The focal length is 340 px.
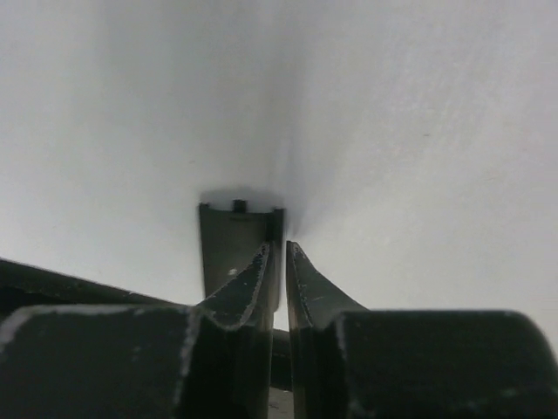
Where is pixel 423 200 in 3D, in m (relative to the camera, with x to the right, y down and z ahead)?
(0.060, -0.005, 0.146)

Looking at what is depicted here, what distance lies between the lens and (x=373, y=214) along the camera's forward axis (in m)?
0.15

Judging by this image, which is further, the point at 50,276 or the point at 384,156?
the point at 50,276

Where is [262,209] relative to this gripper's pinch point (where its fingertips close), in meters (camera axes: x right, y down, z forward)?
(-0.008, -0.018, 0.003)

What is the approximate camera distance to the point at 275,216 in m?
0.15

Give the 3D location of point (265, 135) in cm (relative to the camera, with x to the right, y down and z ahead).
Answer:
(-0.7, -3.1, 13.9)

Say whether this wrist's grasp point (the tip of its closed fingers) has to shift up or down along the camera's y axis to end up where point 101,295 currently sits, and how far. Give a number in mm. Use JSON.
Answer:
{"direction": "down", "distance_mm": 29}

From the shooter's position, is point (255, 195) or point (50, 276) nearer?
point (255, 195)

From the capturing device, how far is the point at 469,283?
16.2 centimetres

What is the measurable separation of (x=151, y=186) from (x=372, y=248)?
10.4cm

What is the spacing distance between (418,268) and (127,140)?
0.14 metres

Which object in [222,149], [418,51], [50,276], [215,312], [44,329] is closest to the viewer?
[44,329]

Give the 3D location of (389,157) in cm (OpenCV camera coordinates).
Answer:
(4.3, -2.2, 13.9)

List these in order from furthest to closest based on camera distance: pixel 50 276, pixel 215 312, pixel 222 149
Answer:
pixel 50 276, pixel 222 149, pixel 215 312

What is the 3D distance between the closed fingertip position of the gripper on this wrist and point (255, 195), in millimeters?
26

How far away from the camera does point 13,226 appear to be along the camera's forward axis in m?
0.17

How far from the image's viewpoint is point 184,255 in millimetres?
166

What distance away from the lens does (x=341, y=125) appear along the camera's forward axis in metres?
0.14

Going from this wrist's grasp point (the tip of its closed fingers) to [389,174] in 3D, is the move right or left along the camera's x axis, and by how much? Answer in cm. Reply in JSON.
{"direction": "right", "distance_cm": 4.6}

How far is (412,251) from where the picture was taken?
0.514 ft

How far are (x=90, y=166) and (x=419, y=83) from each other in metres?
0.14

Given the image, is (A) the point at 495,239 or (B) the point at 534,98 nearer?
(B) the point at 534,98

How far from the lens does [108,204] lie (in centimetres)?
15.7

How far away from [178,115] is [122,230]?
0.210 ft

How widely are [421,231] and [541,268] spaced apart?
0.197 ft

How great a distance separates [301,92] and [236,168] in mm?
41

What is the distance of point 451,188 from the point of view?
14.2 cm
